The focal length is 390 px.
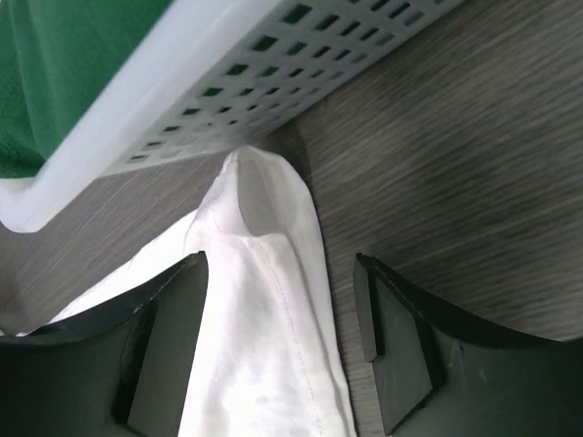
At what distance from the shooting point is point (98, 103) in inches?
3.09

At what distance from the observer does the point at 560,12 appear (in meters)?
0.116

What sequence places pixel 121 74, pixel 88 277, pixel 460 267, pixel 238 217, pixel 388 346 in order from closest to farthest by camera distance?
pixel 121 74 → pixel 388 346 → pixel 460 267 → pixel 238 217 → pixel 88 277

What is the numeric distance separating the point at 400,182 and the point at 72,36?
0.115 metres

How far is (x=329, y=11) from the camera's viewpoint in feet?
0.291

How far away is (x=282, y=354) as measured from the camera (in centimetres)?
18.7

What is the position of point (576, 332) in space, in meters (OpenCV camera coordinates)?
(0.085, 0.034, 0.114)

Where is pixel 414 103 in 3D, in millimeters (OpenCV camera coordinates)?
(46, -43, 144)

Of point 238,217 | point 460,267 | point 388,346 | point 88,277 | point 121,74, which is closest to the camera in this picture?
point 121,74

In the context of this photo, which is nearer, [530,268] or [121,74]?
[121,74]

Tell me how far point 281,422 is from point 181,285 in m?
0.110

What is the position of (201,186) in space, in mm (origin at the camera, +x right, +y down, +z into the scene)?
(-53, -19, 226)

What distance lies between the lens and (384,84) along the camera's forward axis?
0.152 metres

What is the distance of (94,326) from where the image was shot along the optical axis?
0.077 metres

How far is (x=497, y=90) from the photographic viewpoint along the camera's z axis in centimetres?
12.7

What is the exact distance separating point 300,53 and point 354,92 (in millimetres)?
62

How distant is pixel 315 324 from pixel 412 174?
0.258ft

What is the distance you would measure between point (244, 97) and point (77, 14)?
0.155 feet

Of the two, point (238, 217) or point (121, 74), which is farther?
point (238, 217)

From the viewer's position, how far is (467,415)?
6.4cm

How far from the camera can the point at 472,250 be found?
0.132 meters

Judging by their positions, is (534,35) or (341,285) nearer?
(534,35)

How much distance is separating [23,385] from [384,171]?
0.131m
